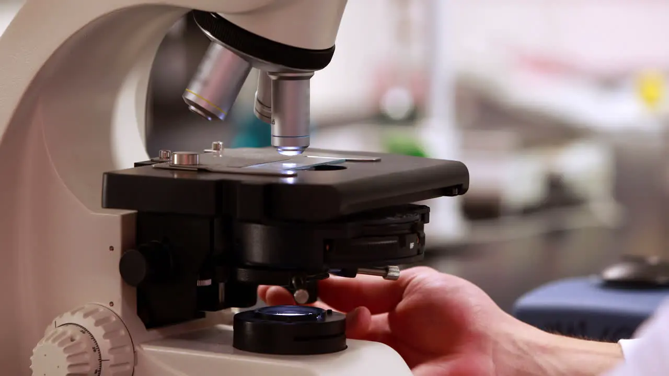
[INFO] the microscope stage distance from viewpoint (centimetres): 53.5
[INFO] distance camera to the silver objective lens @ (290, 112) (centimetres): 58.8
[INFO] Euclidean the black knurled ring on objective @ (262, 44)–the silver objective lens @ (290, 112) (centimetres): 3.8
